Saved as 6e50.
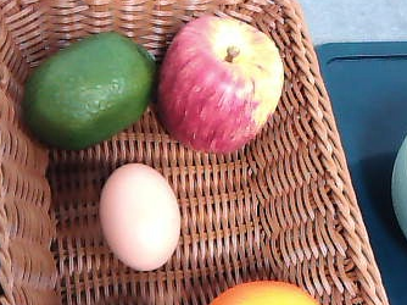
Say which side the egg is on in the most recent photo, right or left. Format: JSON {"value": "left"}
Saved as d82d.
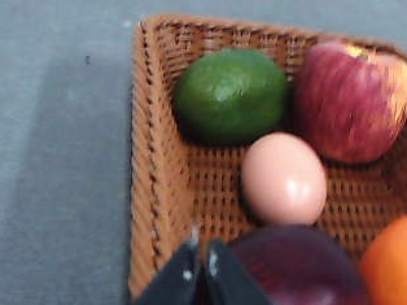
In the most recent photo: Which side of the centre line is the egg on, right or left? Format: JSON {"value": "right"}
